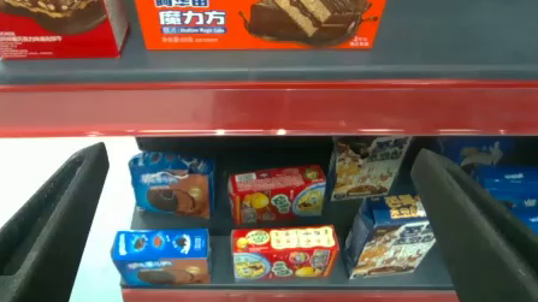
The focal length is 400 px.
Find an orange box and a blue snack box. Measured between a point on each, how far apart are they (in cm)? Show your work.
Orange box: at (213, 4), depth ≈ 26.7 cm
Blue snack box: at (173, 185), depth ≈ 63.3 cm
Gap in the image plane ≈ 14.8 cm
Depth gap = 63.3 - 26.7 = 36.6 cm
Straight-line distance = √(gap in the image plane² + depth gap²) = √(14.8² + 36.6²) = 39.5 cm
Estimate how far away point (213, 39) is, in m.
0.288
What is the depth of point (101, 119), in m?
0.291
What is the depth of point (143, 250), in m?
0.542
